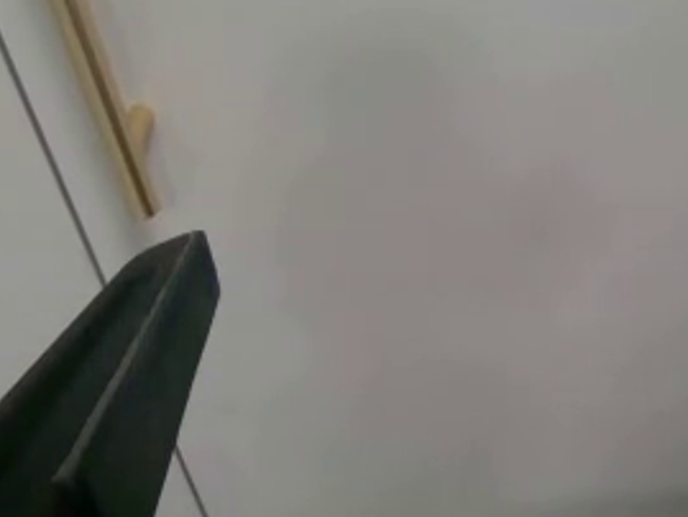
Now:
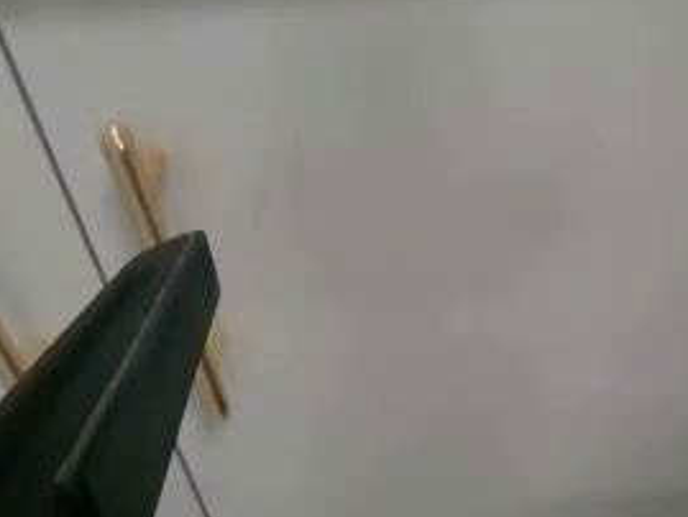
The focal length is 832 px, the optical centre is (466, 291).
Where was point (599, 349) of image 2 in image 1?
[623, 163]
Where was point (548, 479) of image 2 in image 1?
[560, 359]
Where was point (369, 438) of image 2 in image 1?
[341, 292]
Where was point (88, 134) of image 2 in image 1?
out of view
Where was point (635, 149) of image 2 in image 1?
out of view
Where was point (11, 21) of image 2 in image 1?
out of view
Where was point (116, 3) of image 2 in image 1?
out of view
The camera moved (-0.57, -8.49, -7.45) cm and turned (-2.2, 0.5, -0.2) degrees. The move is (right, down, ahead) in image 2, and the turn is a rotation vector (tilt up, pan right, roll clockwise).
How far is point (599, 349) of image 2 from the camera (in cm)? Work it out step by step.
Match in image 1: (623, 163)
Lens distortion: small
Corrected for the turn = (623, 163) rotated by (2.2, -0.5, 0.2) degrees = (617, 131)
Parallax in y = 131 - 349 = -218 px
Pixels from centre = 131 - 291 = -160 px
Depth = (focal length · move down - pixels from centre · move ahead) / parallax = (832 · (-8.49) - (-160) · (-7.45)) / (-218) = (-7063.68 - 1192) / (-218) = -8255.68 / (-218) = 37.9 cm
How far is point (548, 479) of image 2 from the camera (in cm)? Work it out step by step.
Match in image 1: (560, 359)
Lens distortion: small
Corrected for the turn = (560, 359) rotated by (2.2, -0.5, 0.2) degrees = (552, 327)
Parallax in y = 327 - 479 = -152 px
Pixels from centre = 327 - 291 = 36 px
Depth = (focal length · move down - pixels from centre · move ahead) / parallax = (832 · (-8.49) - 36 · (-7.45)) / (-152) = (-7063.68 - (-268.2)) / (-152) = -6795.48 / (-152) = 44.7 cm
